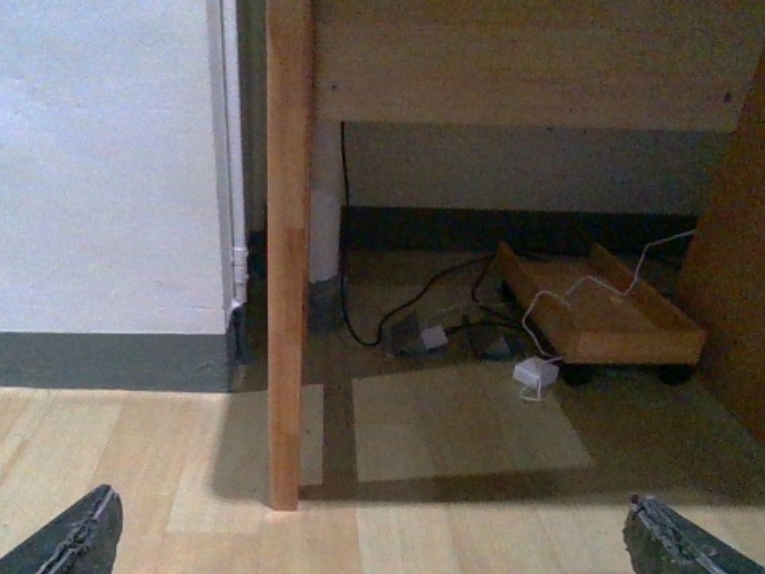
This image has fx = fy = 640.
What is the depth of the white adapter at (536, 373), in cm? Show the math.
True span: about 6.6 cm
Opposite edges: (520, 362), (552, 383)
Span in the image = sqrt((552 - 520)^2 + (383 - 362)^2) = 38 px
Depth = focal length * true span / span in the image = 640 * 6.6 / 38 = 111.2 cm
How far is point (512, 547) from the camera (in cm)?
79.9
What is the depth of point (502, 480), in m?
0.91
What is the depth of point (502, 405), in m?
1.07
